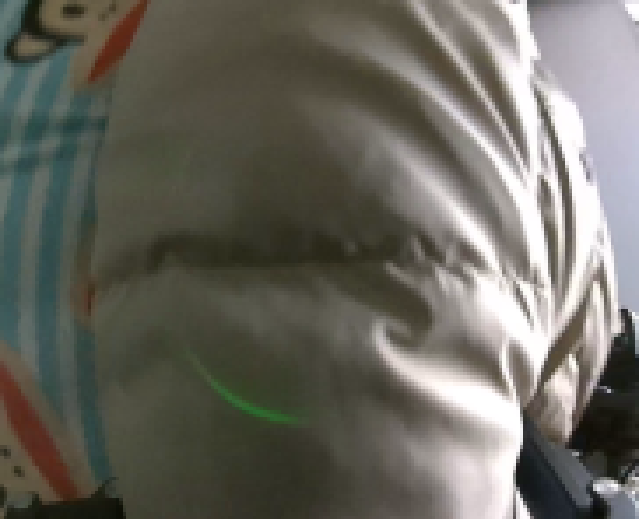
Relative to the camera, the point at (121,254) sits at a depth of 7 cm.
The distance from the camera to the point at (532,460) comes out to 7 cm.
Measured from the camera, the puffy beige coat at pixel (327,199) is 6 cm away.
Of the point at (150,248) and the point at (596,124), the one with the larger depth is the point at (596,124).
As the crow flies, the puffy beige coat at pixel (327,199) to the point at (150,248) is 3 cm.
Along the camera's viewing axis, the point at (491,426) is 6 cm out.
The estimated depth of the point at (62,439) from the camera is 9 cm.
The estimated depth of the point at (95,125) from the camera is 11 cm.
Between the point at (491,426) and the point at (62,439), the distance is 13 cm.
